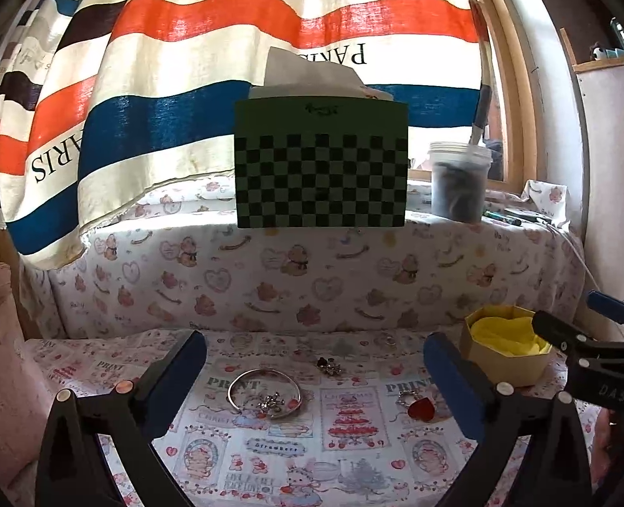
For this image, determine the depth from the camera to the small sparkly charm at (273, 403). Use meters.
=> 0.196 m
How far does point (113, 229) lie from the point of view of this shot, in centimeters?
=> 28.1 cm
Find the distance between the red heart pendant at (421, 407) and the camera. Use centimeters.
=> 18.6 cm
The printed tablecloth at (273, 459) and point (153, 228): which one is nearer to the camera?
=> The printed tablecloth at (273, 459)
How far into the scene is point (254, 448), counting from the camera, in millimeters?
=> 148 mm
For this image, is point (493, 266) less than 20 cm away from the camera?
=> No
